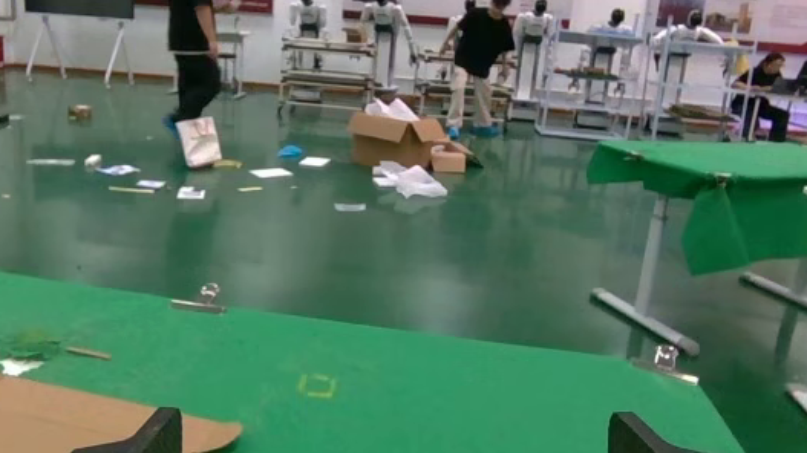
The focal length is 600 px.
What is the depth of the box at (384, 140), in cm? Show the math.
True size ≈ 58.5 cm
Edge pixels: (353, 138), (434, 145)
Size in the image = √((434 - 353)² + (145 - 138)²) = 81 px
Depth = focal length × true size / size in the image = 600 × 58.5 / 81 = 433.3 cm
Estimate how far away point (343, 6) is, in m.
6.627
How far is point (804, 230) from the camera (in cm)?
192.3
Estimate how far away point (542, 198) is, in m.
3.924
